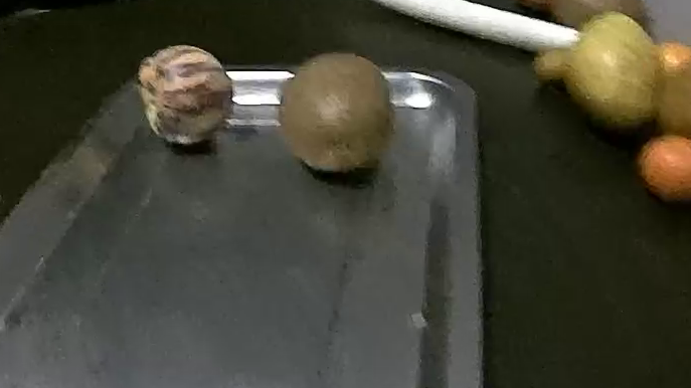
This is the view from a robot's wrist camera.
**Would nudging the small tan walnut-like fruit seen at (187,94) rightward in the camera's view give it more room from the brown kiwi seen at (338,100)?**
No

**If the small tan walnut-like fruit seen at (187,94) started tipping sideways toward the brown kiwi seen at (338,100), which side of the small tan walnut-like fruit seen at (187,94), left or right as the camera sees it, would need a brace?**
Right

